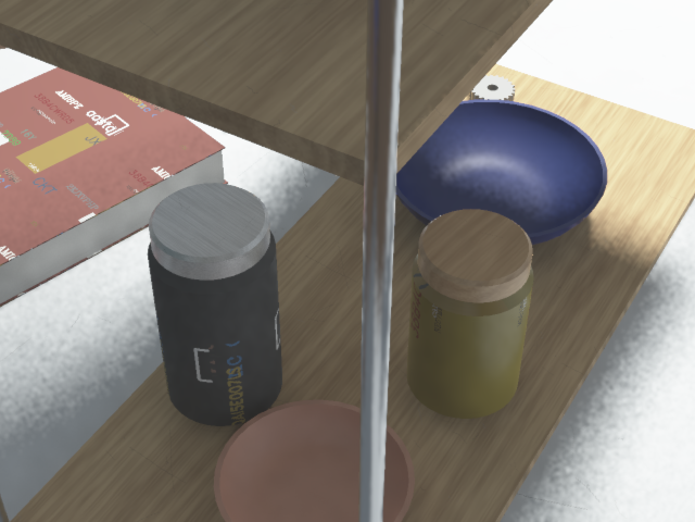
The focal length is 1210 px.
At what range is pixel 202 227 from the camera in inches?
22.82

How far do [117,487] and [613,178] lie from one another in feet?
1.270

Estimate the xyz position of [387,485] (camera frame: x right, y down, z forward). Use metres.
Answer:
(0.020, 0.114, 0.612)

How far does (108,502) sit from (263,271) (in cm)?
14.5

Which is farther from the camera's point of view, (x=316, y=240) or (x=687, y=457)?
(x=316, y=240)

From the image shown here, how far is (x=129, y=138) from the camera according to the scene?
2.615 ft

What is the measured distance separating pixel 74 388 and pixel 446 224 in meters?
0.233

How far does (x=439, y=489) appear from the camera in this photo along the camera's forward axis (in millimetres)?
620

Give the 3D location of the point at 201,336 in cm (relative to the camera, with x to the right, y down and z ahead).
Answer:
(-7.2, 3.7, 59.6)

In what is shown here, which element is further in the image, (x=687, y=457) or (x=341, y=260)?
(x=341, y=260)

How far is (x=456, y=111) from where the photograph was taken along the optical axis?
80.9cm

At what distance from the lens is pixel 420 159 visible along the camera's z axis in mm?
795

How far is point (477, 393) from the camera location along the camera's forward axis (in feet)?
2.076

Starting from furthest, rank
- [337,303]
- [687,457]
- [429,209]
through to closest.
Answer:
1. [429,209]
2. [337,303]
3. [687,457]

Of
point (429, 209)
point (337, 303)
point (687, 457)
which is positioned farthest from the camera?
point (429, 209)

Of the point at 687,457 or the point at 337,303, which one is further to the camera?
the point at 337,303

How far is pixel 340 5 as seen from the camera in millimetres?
363

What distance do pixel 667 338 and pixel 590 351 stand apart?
0.175 ft

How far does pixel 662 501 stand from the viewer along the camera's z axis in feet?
2.051

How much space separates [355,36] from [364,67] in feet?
0.053

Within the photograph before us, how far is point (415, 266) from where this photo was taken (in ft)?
2.022

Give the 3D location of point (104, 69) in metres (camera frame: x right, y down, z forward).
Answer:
(-0.069, -0.054, 0.342)

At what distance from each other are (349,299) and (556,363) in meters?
0.128
